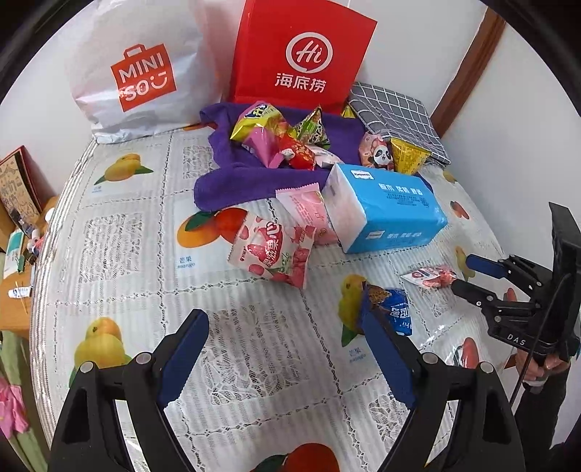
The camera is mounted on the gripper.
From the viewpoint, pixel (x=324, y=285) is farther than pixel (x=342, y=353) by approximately 1.5 in.
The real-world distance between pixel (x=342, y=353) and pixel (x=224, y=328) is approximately 4.0 in.
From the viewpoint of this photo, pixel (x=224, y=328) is 6.6 in away.
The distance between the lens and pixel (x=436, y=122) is 22.3 in.
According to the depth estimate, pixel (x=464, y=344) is 8.1 in from the camera.
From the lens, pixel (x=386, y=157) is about 12.4 in away.
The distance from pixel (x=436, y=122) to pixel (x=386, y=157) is 21.5 in.
